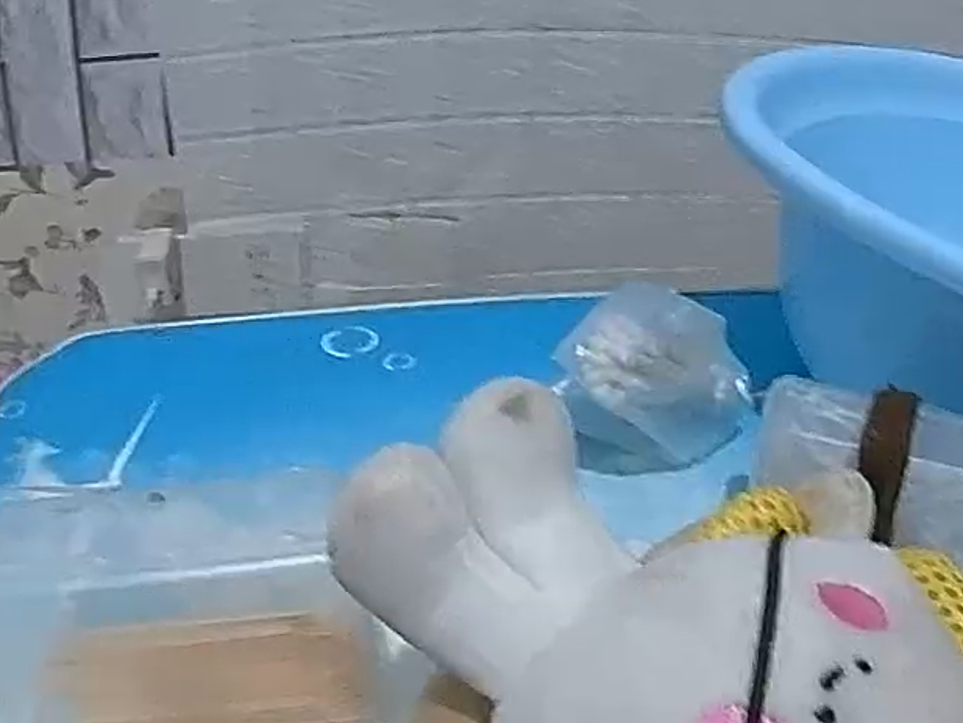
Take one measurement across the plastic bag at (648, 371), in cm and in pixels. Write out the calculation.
Actual size ≈ 5.7 cm
Edge pixels: (622, 287), (679, 469)
Apparent size = sqrt((679 - 622)^2 + (469 - 287)^2) = 191 px
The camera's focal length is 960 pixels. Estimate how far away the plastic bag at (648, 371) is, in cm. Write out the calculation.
Depth = focal length * actual size / apparent size = 960 * 5.7 / 191 = 28.6 cm
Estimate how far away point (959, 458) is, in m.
0.221
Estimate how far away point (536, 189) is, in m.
0.807
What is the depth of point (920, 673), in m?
0.122
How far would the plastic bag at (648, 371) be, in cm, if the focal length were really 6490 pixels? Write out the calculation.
Depth = focal length * actual size / apparent size = 6490 * 5.7 / 191 = 193.7 cm
